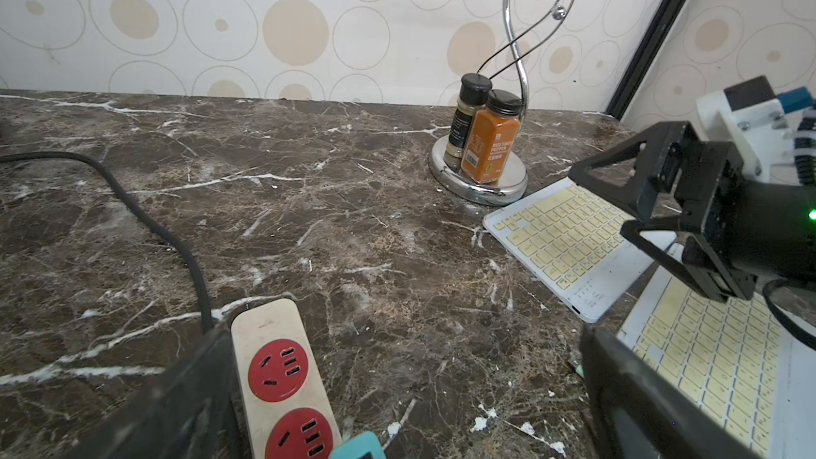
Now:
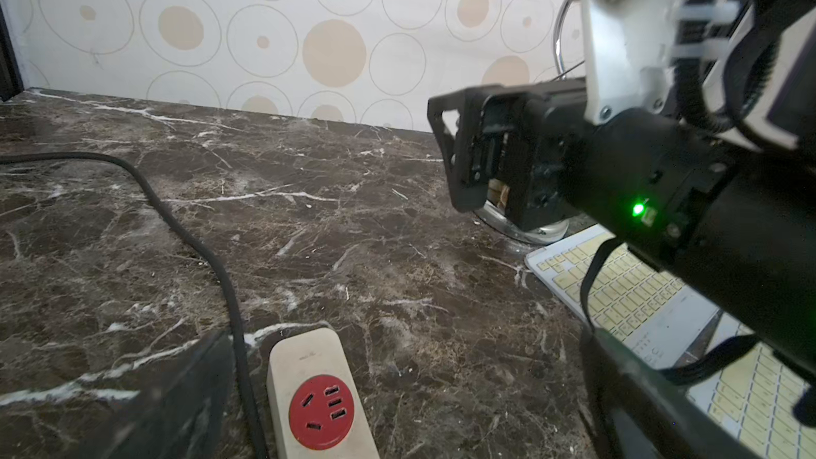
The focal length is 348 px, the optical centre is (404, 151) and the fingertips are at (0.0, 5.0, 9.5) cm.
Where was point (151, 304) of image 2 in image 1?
[122, 290]
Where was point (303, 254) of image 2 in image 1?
[269, 232]
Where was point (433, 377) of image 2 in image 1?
[388, 333]
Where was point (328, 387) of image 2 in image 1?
[284, 349]
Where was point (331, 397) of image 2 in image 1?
[286, 357]
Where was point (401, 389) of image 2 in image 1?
[357, 345]
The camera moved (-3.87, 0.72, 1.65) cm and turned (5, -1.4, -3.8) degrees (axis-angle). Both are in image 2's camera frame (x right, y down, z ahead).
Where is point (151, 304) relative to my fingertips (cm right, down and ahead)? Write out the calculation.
Same point in image 1: (122, 290)
Lens distortion: small
With the camera's turn undone = (122, 290) rotated by (-5, 1.4, 3.8) degrees = (116, 304)
Disparity in x = 116 − 151 = -35 px
Pixels from centre = 116 − 404 = -288 px
Depth = (focal length × move right − pixels from centre × move ahead) ÷ disparity = (348 × (-3.87) − (-288) × 1.65) ÷ (-35) = (-1346.76 − (-475.2)) ÷ (-35) = -871.56 ÷ (-35) = 24.9 cm
Right of the camera ≈ -18.2 cm
Down from the camera ≈ 10.3 cm
Offset = (right, down, depth) − fingertips = (-18.2, 10.3, 24.9) − (0.0, 5.0, 9.5) = (-18.2, 5.3, 15.4) cm
Is that point where the fingertips would close? no
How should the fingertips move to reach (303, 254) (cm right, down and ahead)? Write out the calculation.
Same point in image 1: (269, 232)
Lens distortion: small
With the camera's turn undone = (269, 232) rotated by (-5, 1.4, 3.8) degrees = (270, 255)
Disparity in x = 270 − 303 = -33 px
Pixels from centre = 270 − 404 = -134 px
Depth = (focal length × move right − pixels from centre × move ahead) ÷ disparity = (348 × (-3.87) − (-134) × 1.65) ÷ (-33) = (-1346.76 − (-221.1)) ÷ (-33) = -1125.66 ÷ (-33) = 34.1 cm
Right of the camera ≈ -9.9 cm
Down from the camera ≈ 9.4 cm
Offset = (right, down, depth) − fingertips = (-9.9, 9.4, 34.1) − (0.0, 5.0, 9.5) = (-9.9, 4.4, 24.6) cm
Is that point where the fingertips would close? no
